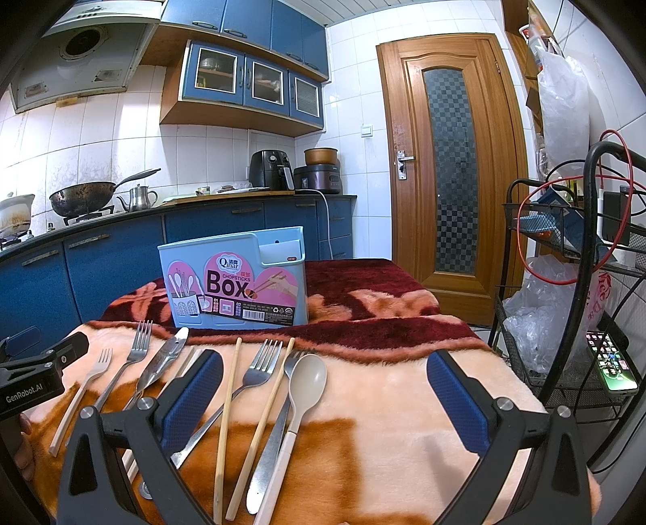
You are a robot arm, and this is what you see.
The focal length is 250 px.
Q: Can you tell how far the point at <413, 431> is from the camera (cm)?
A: 13.0
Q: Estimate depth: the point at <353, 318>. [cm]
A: 33.0
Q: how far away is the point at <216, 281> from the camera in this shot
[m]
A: 0.269
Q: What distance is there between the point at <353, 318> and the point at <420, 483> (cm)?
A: 24.6
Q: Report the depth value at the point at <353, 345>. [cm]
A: 23.7
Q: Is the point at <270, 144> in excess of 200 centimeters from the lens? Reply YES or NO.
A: NO
